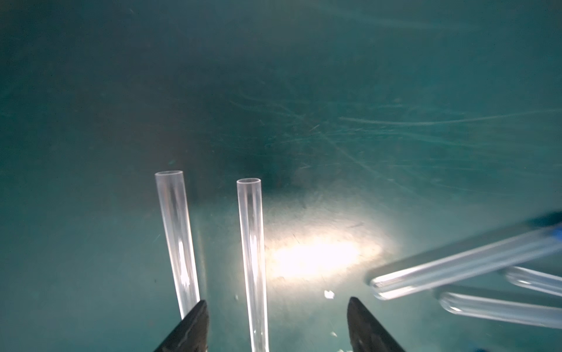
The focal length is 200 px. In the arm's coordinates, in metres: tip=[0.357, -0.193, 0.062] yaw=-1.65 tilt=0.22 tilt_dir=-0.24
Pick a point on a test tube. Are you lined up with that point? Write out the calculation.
Test tube: at (170, 185)
Where the gripper would land: (276, 240)
Error right in the picture ≈ -0.070 m
Error up in the picture ≈ 0.040 m
Picture right, in the arm's axes = (cos(yaw), sin(yaw)) = (cos(-1.65), sin(-1.65)) = (-0.079, -0.997)
Picture up, in the arm's axes = (-sin(yaw), cos(yaw)) = (0.997, -0.079)
Move = error right × picture right + error up × picture up = -0.070 × (-0.079, -0.997) + 0.040 × (0.997, -0.079) = (0.045, 0.067) m
Goal = tip + move = (0.357, -0.193) + (0.045, 0.067) = (0.402, -0.126) m
Distance to move = √(0.045² + 0.067²) = 0.081 m
Lined up (within 0.02 m)? 0.081 ≥ 0.02, so no
